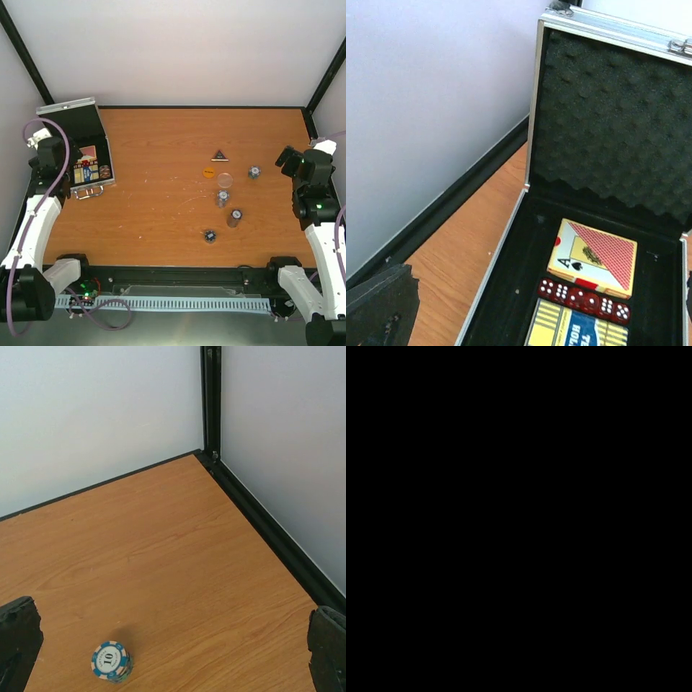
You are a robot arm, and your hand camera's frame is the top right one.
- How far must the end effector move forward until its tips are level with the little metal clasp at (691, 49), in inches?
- 5.4 in.
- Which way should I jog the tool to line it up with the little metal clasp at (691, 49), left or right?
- Right.
